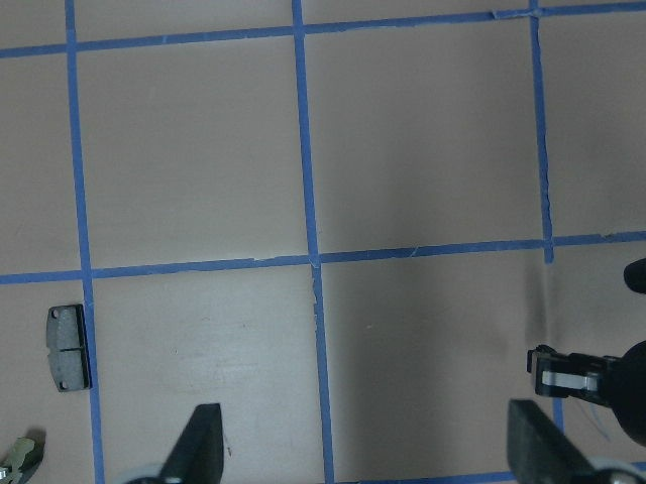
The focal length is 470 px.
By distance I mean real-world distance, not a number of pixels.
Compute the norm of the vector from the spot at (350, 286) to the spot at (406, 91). Approximately 21.1 cm.
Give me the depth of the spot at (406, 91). About 48.5 cm from the camera.
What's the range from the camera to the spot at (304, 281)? Depth: 48.6 cm.
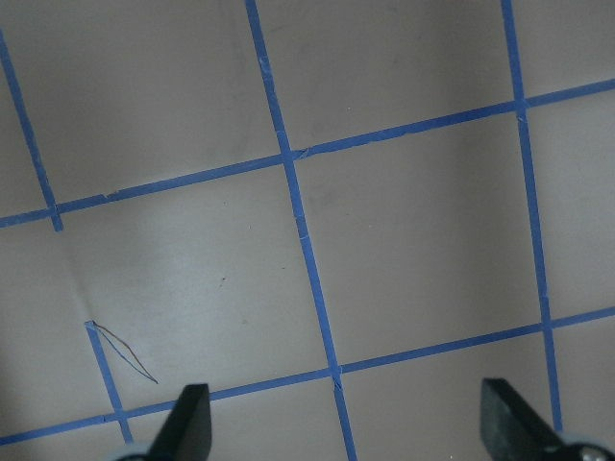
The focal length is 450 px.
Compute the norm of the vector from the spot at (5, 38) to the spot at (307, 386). Approximately 46.7 cm.
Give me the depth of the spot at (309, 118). About 44.4 cm from the camera.
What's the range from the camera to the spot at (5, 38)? Depth: 42.5 cm.
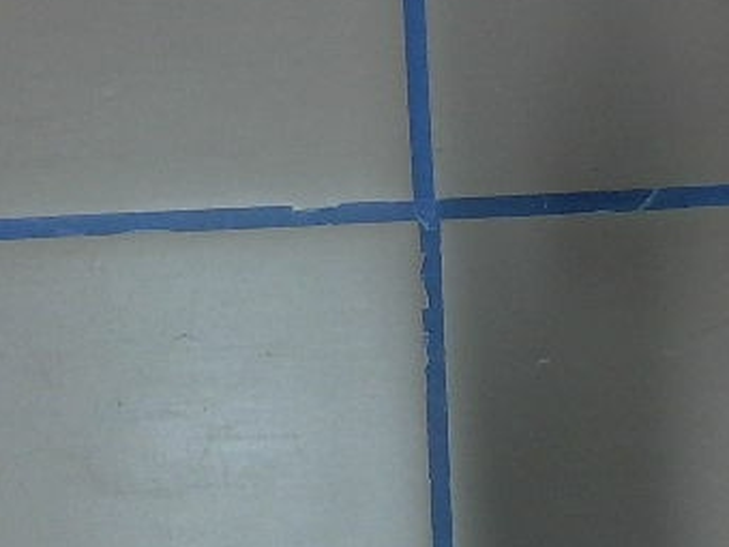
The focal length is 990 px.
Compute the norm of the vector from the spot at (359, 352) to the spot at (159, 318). Approximately 9.6 cm.
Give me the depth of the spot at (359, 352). About 47.2 cm from the camera.
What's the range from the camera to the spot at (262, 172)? Depth: 46.8 cm.
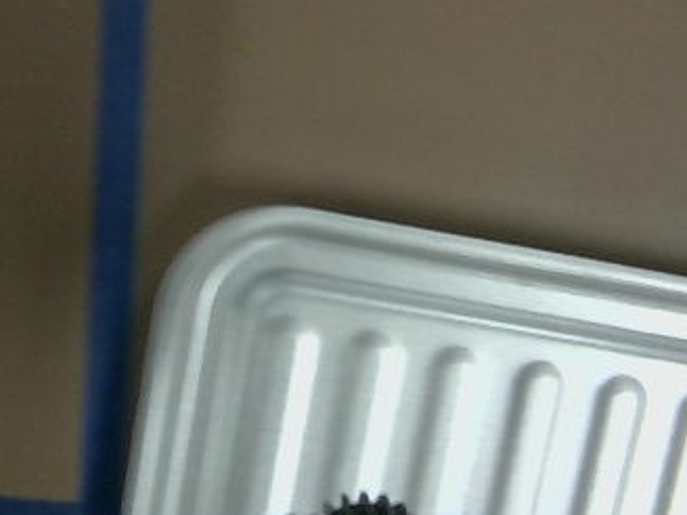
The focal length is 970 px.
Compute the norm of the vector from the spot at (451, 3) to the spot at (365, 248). Approximately 6.2 cm.
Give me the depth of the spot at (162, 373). About 23.7 cm from the camera.
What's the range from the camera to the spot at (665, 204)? Depth: 24.5 cm.
